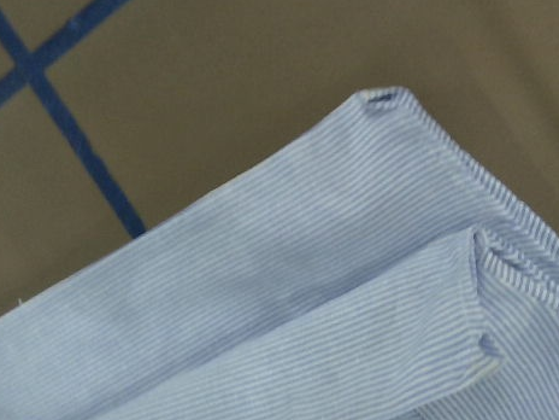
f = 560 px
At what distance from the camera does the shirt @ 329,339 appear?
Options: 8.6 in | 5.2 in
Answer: 8.6 in
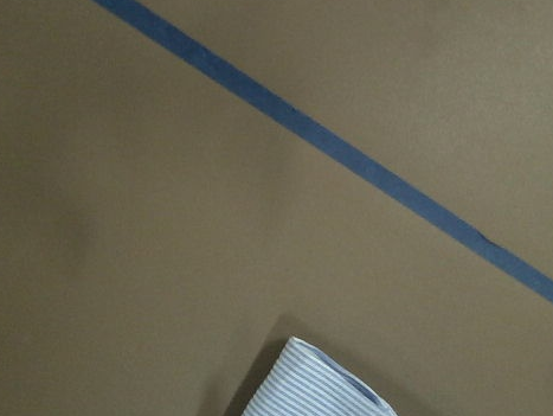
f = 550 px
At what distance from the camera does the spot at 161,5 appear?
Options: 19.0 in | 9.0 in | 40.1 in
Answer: 9.0 in
